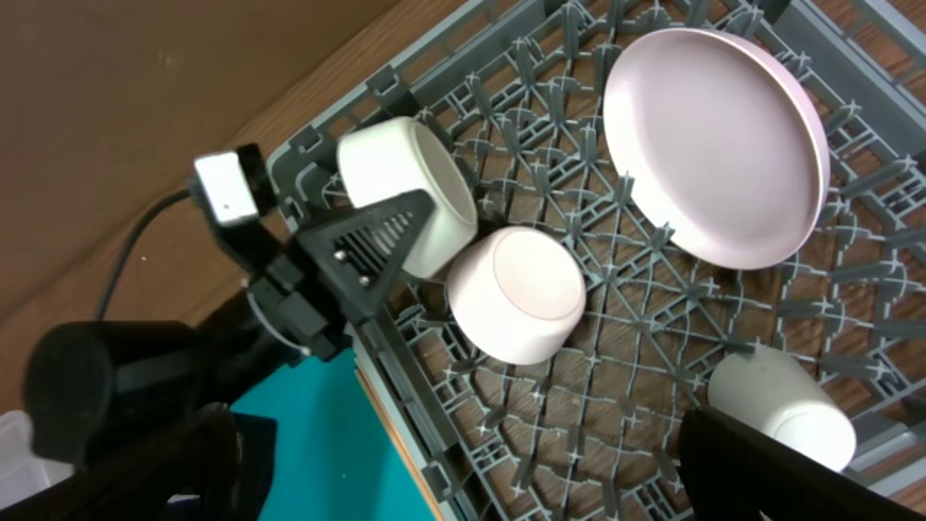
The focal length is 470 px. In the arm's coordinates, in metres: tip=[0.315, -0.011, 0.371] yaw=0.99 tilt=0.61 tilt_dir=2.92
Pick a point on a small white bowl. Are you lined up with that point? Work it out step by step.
Small white bowl: pixel (515, 284)
Where the gripper would land if lowered straight down: (547, 351)
Offset right in the picture ≈ -0.022 m
Offset up in the picture ≈ 0.052 m
Picture right, in the arm's axes = (cos(yaw), sin(yaw)) = (cos(0.99), sin(0.99)) = (0.549, 0.836)
Picture up, in the arm's axes = (-sin(yaw), cos(yaw)) = (-0.836, 0.549)
Move = offset right × picture right + offset up × picture up = -0.022 × (0.549, 0.836) + 0.052 × (-0.836, 0.549) = (-0.056, 0.010) m
Target = tip + move = (0.315, -0.011) + (-0.056, 0.010) = (0.259, -0.001) m
Distance to move = √((-0.056)² + 0.010²) = 0.057 m
Lined up (within 0.02 m)? 0.057 ≥ 0.02, so no
